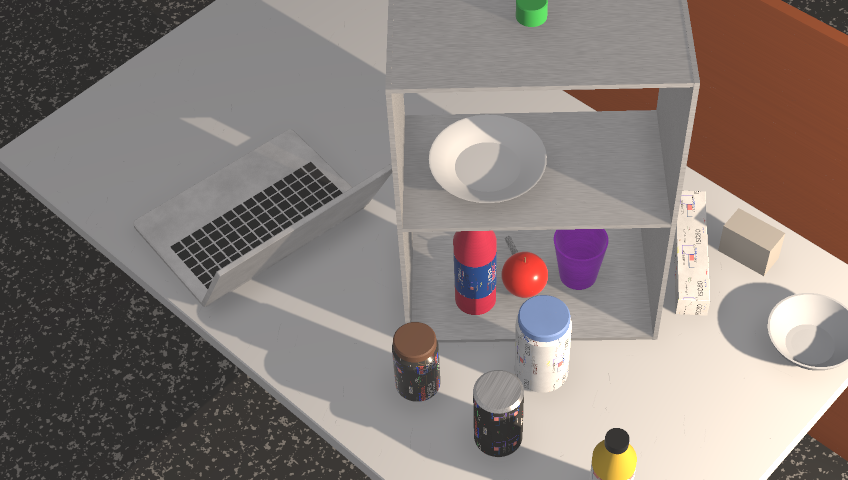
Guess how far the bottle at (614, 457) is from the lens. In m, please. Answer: 1.72 meters.
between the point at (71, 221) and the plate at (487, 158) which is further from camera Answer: The point at (71, 221), I'd say.
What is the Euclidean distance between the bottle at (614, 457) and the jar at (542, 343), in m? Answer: roughly 0.20 meters
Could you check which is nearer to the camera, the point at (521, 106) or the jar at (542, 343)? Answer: Closer: the jar at (542, 343)
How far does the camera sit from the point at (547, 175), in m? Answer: It's roughly 1.83 meters from the lens.
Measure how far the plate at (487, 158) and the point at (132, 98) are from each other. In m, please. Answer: Around 0.75 meters.
